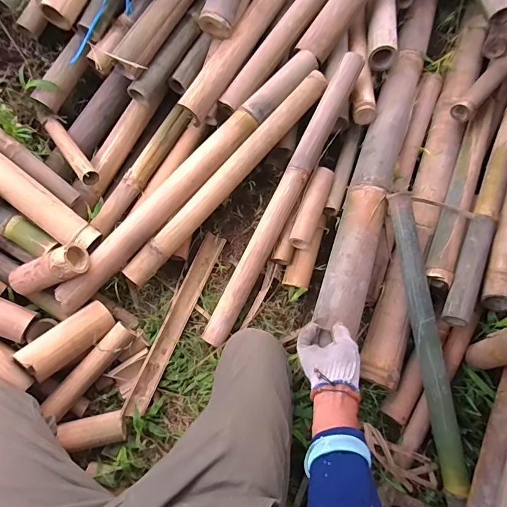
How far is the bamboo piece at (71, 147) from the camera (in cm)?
83.8
